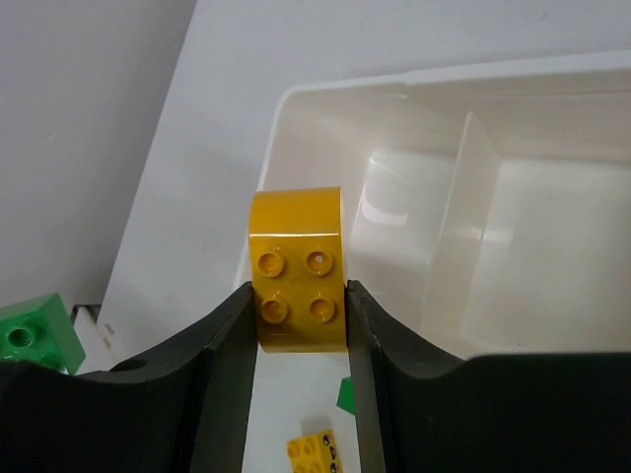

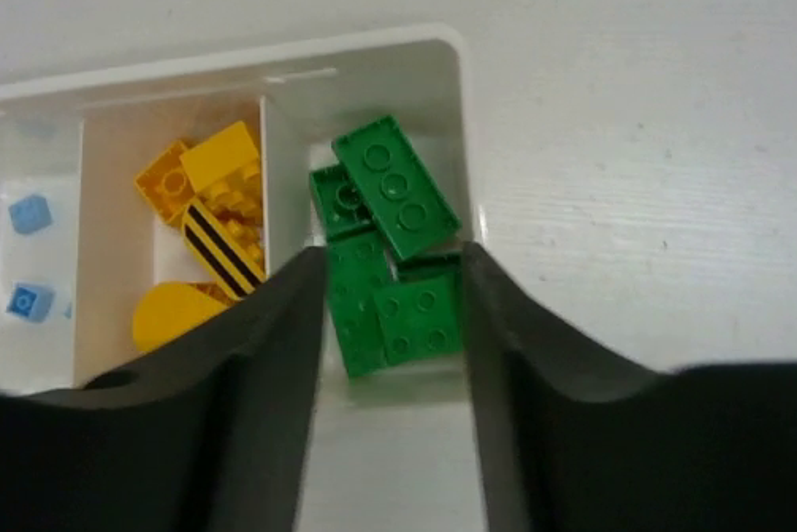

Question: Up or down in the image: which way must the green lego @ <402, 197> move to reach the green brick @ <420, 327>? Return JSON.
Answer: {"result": "down"}

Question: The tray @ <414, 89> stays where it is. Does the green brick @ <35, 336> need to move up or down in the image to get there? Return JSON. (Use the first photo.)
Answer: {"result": "up"}

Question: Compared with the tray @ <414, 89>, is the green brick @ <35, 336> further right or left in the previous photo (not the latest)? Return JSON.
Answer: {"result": "left"}

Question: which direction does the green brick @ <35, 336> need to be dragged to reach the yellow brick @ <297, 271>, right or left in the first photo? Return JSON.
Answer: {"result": "right"}

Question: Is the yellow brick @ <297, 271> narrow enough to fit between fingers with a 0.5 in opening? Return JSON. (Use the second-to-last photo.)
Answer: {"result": false}

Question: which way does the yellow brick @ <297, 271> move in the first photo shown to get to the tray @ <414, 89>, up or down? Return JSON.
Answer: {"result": "up"}

